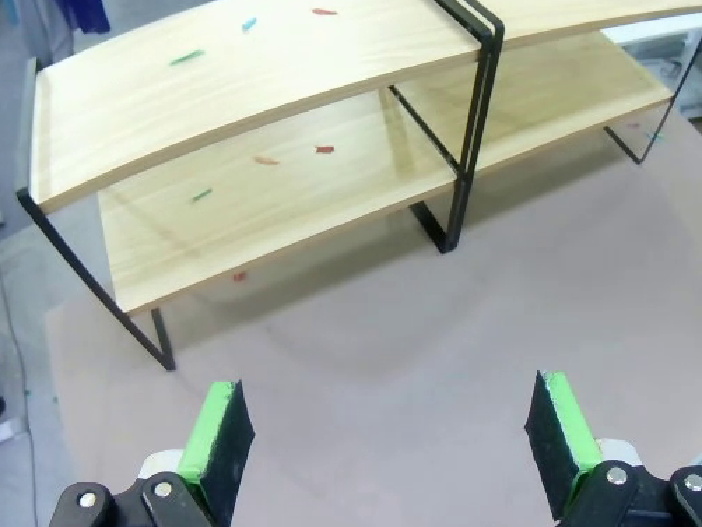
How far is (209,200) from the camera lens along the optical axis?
56.9 centimetres

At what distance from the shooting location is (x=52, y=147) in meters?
0.38

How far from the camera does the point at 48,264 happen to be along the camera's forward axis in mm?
1697

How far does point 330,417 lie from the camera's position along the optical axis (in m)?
0.59

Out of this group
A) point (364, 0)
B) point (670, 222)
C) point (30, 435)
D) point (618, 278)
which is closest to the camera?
point (364, 0)

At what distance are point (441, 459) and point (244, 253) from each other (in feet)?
1.07

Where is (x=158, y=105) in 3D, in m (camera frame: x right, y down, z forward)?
(-0.163, -0.132, 0.393)

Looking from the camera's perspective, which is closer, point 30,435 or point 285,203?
point 285,203

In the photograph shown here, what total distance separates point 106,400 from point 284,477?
10.32 inches

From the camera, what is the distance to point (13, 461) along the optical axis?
132.8 centimetres

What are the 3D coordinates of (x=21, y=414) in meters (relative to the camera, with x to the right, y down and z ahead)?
(-1.116, 0.509, 1.408)

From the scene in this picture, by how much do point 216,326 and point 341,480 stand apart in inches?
10.26

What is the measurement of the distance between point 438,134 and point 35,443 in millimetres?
1564

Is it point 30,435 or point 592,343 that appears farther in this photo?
point 30,435

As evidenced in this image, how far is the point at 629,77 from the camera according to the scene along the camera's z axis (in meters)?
0.66

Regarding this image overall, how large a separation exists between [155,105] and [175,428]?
1.306 ft

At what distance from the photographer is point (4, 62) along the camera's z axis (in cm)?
223.6

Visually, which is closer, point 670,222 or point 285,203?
point 285,203

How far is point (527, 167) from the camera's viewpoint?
2.546 feet

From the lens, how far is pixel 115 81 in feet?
1.36

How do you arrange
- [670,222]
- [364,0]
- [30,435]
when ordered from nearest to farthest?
[364,0] → [670,222] → [30,435]

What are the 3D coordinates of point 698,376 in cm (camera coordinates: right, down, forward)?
(48.6, 16.3, 58.4)

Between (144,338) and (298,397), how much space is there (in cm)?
19.9
